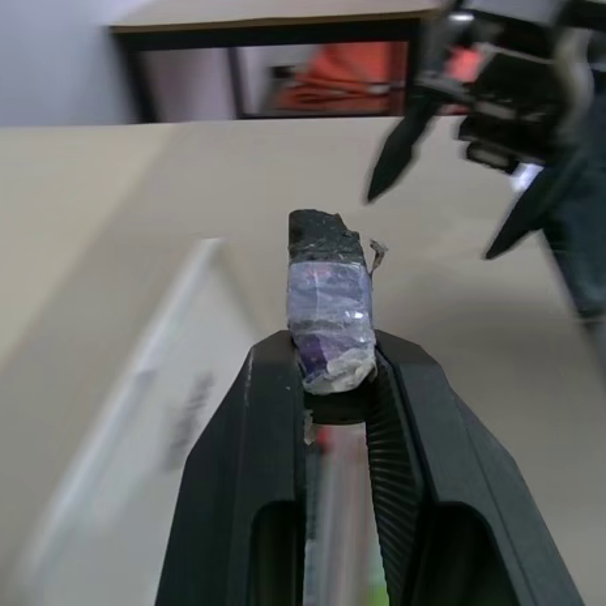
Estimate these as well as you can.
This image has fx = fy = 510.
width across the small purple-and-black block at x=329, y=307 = 0.6 inches
